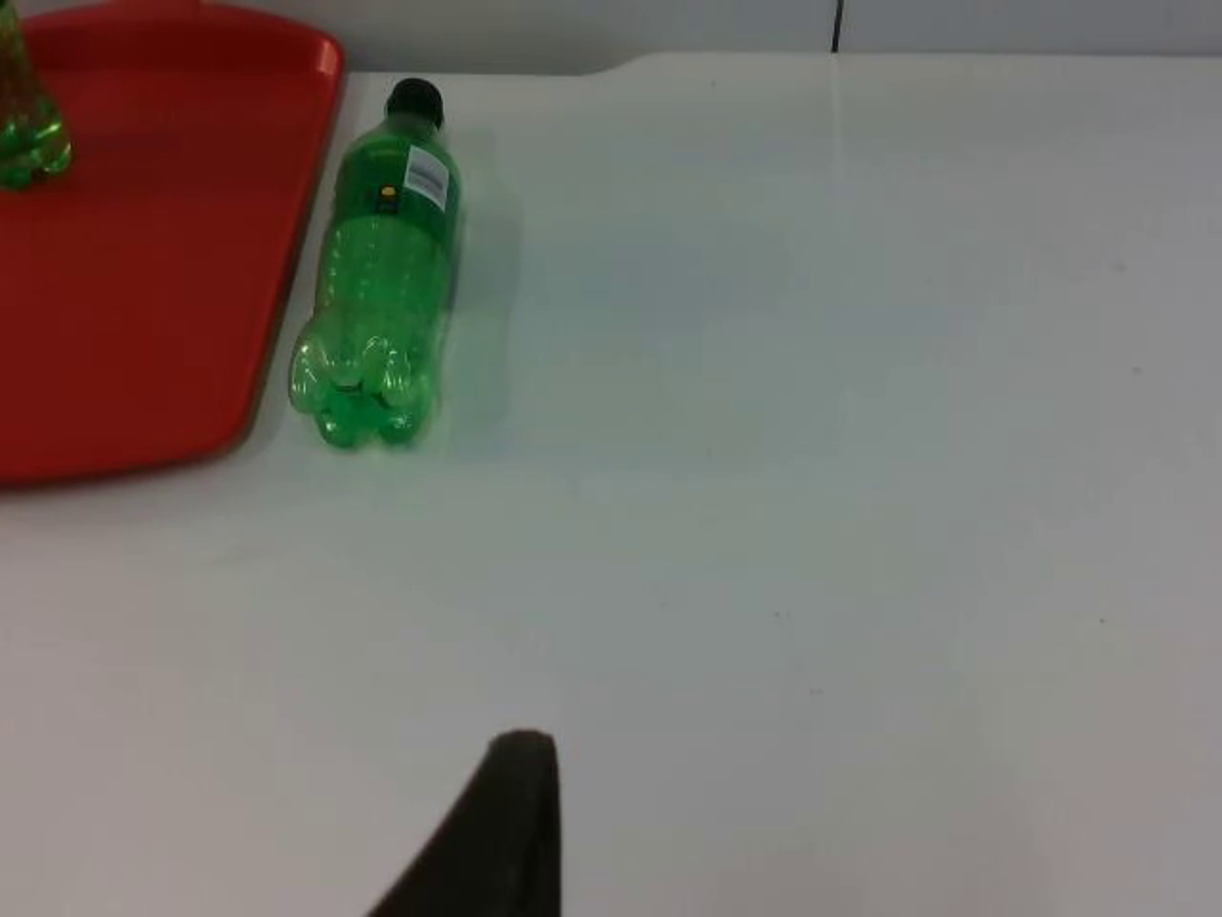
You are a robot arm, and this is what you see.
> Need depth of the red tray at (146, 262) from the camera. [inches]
The depth is 23.6 in.
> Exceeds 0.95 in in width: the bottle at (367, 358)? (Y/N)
Y
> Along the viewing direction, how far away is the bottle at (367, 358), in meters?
The camera is 0.489 m from the bottle at (367, 358).
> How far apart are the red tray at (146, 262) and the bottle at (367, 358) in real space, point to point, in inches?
The distance is about 7.3 in.
